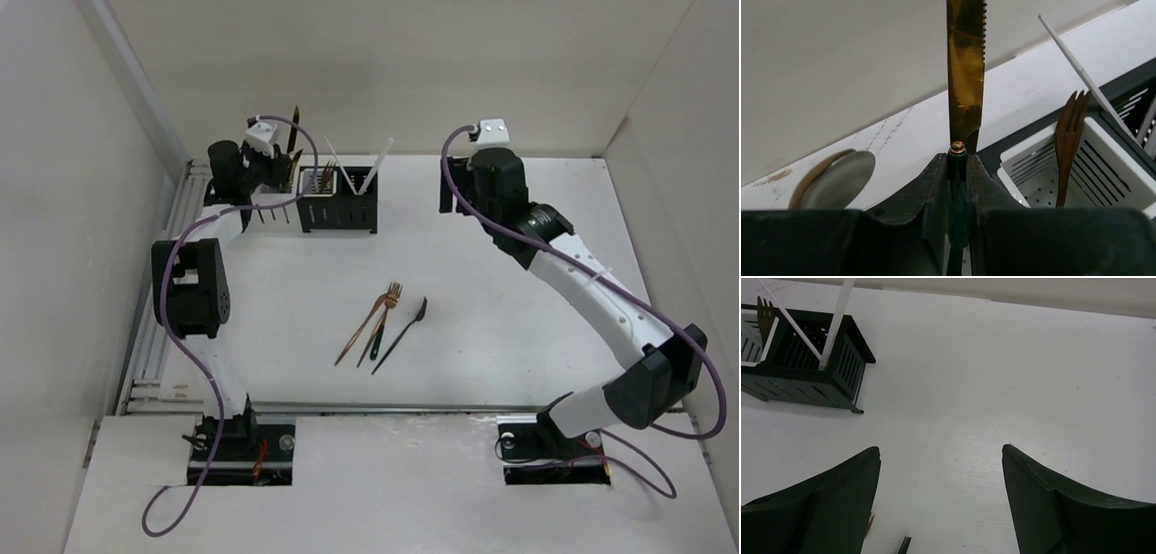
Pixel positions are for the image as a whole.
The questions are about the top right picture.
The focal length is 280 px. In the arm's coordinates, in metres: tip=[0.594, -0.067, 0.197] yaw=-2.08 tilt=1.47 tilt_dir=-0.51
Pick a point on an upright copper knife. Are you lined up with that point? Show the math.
Upright copper knife: at (966, 49)
Going straight down, the gripper lands at: (956, 160)
Error right in the picture ≈ 0.010 m
Error up in the picture ≈ 0.021 m
Picture right, in the arm's axes = (cos(yaw), sin(yaw)) = (cos(-2.08), sin(-2.08)) = (-0.487, -0.873)
Picture up, in the arm's axes = (-sin(yaw), cos(yaw)) = (0.873, -0.487)
Move = error right × picture right + error up × picture up = 0.010 × (-0.487, -0.873) + 0.021 × (0.873, -0.487) = (0.013, -0.019) m
New position = tip + move = (0.594, -0.067) + (0.013, -0.019) = (0.607, -0.086) m
Length of the move = √(0.013² + (-0.019)²) = 0.023 m
Lined up (within 0.02 m)? 0.023 ≥ 0.02, so no
